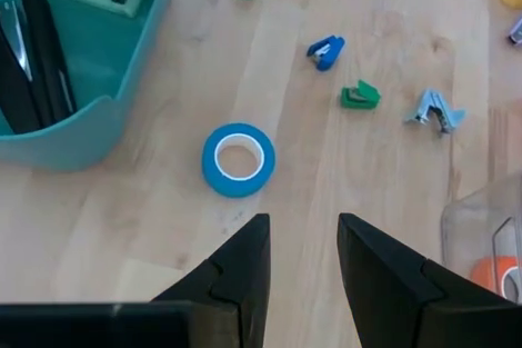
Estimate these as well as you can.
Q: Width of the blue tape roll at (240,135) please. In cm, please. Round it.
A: 6 cm
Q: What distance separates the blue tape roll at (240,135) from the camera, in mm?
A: 313 mm
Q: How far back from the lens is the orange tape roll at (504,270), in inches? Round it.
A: 13 in
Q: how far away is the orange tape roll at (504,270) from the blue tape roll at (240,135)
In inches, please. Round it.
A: 11 in
